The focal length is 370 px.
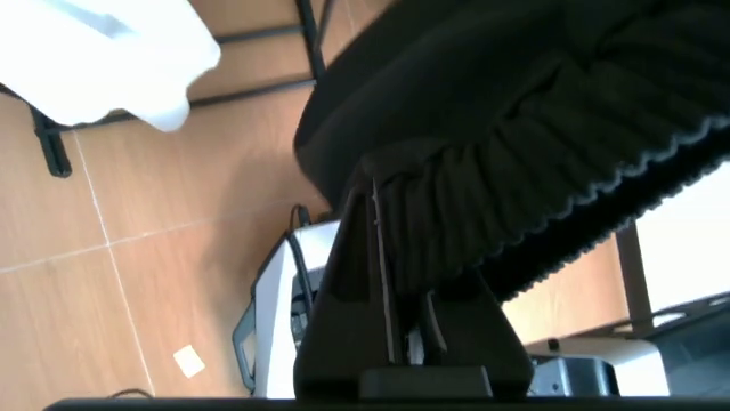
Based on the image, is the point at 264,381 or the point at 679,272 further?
the point at 679,272

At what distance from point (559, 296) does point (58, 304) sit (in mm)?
1592

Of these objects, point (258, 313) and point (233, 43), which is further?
point (233, 43)

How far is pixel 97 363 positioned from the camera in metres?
1.016

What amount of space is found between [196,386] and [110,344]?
0.866ft

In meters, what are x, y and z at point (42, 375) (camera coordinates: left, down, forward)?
(0.844, 0.455, 0.988)

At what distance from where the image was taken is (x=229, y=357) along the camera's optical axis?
43.17 inches

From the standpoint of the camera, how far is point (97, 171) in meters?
1.020

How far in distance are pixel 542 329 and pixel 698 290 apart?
48.9 centimetres

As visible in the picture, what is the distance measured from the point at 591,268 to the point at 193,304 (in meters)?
1.391

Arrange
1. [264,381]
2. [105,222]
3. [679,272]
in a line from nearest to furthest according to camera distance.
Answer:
[264,381] → [105,222] → [679,272]

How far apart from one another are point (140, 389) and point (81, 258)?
1.322 ft

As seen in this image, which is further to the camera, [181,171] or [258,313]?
[181,171]

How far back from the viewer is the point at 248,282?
111.4cm

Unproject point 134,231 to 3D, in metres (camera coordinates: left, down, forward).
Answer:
(0.630, 0.074, 1.039)

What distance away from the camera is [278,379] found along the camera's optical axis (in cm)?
88.9

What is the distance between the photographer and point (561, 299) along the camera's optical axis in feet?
4.495

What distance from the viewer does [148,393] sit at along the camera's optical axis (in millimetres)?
1058

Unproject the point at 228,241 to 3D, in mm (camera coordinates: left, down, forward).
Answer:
(386, 108, 1102)

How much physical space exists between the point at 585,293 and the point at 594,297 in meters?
0.044

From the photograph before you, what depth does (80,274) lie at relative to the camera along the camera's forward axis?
1.008 metres

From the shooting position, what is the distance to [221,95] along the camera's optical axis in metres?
1.094

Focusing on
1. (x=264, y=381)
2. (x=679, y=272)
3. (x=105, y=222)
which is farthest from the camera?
(x=679, y=272)
